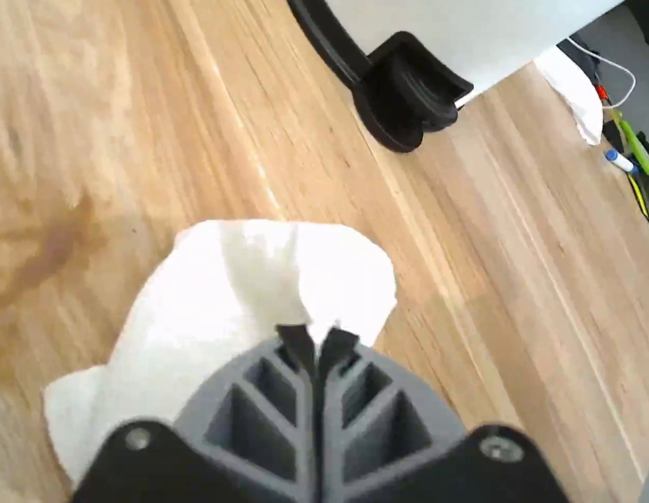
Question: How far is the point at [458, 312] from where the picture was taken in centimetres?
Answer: 30 cm

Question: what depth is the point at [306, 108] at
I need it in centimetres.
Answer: 27 cm

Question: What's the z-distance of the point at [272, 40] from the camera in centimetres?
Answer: 27 cm

